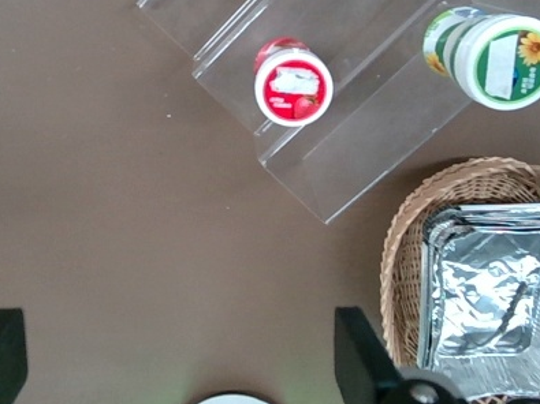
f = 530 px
If the red-lidded gum bottle at (293, 83) tows the green gum at (495, 59) behind it, which way is the pair heading in the image, left or right?
Answer: Left.
If the camera image is displayed rotated a half-turn, which side, left or right, would the red-lidded gum bottle at (293, 83) be on relative to the green gum at (495, 59)?
Answer: Right.
